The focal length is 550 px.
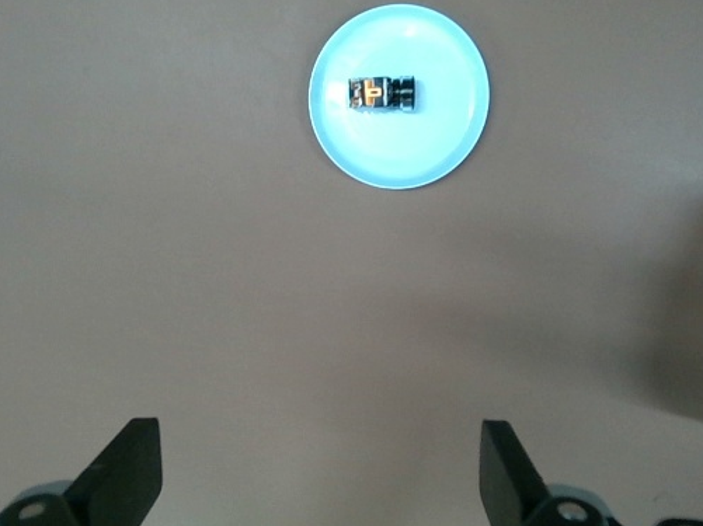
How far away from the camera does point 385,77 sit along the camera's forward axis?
1.755 ft

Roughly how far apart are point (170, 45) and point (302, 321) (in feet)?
1.113

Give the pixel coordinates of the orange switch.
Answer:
(376, 93)

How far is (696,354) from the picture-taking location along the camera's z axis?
1.963 feet

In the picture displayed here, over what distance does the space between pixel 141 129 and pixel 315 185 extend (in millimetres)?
206

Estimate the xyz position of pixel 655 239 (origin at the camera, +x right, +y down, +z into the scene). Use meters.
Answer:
(0.326, -0.026, 0.577)

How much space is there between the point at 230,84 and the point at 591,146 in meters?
0.391

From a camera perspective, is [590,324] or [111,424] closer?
[590,324]

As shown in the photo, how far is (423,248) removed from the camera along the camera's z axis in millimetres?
603

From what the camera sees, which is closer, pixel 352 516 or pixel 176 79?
pixel 176 79

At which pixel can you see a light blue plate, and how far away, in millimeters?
(442, 140), 571 millimeters

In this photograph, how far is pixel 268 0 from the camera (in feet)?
1.849

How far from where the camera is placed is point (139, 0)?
57.6 centimetres

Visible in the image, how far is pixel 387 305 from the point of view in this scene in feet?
2.036

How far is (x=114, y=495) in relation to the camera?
12.5 centimetres

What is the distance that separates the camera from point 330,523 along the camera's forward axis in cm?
68.6

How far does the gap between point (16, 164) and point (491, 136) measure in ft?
1.781

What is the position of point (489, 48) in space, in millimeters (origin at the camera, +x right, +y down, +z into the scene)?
(142, -223, 553)

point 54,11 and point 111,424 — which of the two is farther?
point 111,424
